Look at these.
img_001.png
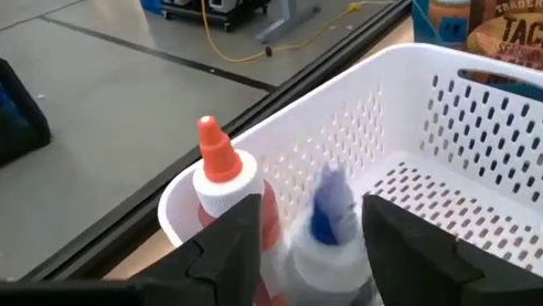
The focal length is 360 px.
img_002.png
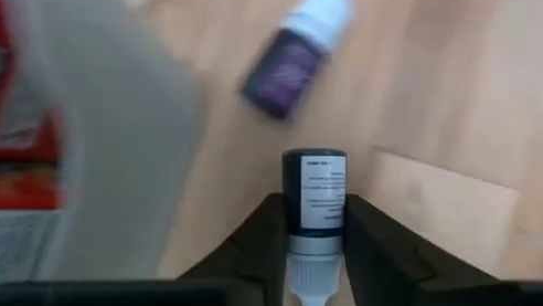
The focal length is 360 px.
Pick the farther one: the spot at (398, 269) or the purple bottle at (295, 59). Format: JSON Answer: {"answer": "purple bottle at (295, 59)"}
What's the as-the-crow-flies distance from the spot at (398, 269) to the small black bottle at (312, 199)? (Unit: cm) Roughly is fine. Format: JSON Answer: {"answer_cm": 3}
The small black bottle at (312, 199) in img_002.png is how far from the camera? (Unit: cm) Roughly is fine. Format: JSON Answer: {"answer_cm": 9}
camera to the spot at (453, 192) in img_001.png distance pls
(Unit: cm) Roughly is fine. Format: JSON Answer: {"answer_cm": 24}
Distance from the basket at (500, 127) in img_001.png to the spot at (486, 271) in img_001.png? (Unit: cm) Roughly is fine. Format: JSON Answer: {"answer_cm": 19}
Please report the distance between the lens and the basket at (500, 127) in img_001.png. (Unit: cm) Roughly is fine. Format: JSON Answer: {"answer_cm": 21}
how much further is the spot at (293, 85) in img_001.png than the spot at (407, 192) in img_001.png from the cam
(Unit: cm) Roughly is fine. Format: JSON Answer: {"answer_cm": 11}
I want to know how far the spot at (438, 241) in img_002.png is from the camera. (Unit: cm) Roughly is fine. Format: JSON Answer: {"answer_cm": 10}
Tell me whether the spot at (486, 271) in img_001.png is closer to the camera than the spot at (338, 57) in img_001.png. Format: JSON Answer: {"answer": true}
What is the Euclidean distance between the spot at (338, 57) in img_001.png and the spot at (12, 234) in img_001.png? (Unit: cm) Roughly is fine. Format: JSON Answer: {"answer_cm": 162}
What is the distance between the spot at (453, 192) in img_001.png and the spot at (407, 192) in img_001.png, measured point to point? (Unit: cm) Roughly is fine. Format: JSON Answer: {"answer_cm": 3}
